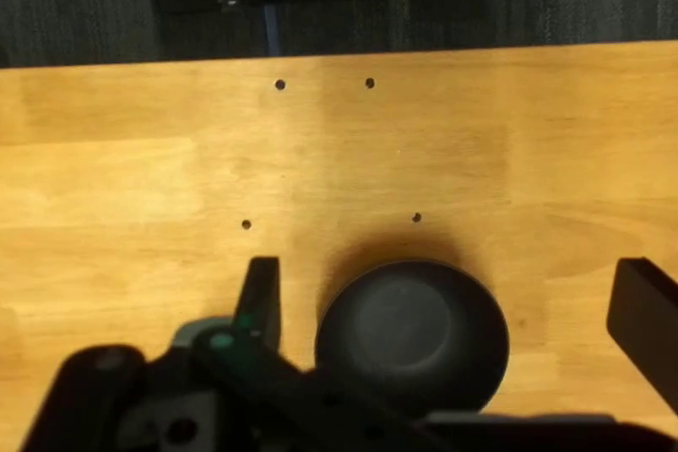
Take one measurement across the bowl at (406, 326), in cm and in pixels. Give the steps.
Real size ~ 15.9 cm
Edges: (340, 293), (501, 378)
Size in the image = sqrt((501 - 340)**2 + (378 - 293)**2) = 182 px
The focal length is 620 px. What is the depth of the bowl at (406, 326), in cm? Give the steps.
Distance from the camera = focal length * real size / size in the image = 620 * 15.9 / 182 = 54.2 cm
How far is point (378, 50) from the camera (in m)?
1.378
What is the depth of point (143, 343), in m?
0.600
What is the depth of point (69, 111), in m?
0.557
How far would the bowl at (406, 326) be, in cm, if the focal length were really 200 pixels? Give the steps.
Distance from the camera = focal length * real size / size in the image = 200 * 15.9 / 182 = 17.5 cm
